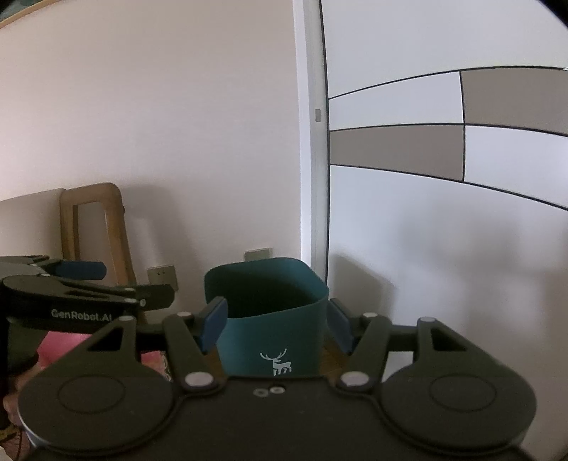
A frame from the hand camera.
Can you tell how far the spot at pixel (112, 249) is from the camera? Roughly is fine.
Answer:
53 centimeters.
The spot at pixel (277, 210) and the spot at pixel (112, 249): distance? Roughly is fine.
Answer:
41 centimeters.
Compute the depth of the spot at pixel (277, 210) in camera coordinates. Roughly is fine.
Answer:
66 centimeters.
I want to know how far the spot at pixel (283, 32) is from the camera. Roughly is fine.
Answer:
54 centimeters.
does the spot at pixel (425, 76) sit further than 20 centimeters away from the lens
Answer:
Yes.
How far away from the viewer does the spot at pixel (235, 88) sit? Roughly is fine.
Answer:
55 centimeters.
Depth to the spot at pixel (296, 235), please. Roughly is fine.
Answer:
69 centimeters.
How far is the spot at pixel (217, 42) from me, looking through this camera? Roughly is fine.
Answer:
50 centimeters.
